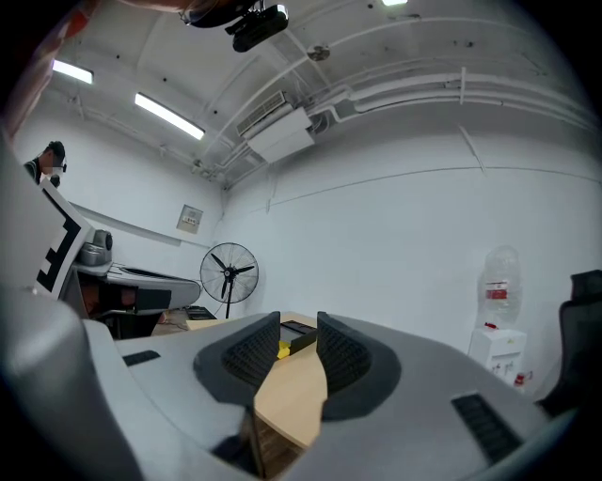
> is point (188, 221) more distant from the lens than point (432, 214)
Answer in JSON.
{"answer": true}
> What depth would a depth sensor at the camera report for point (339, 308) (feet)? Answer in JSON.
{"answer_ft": 3.6}
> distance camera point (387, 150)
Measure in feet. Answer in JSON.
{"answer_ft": 3.9}
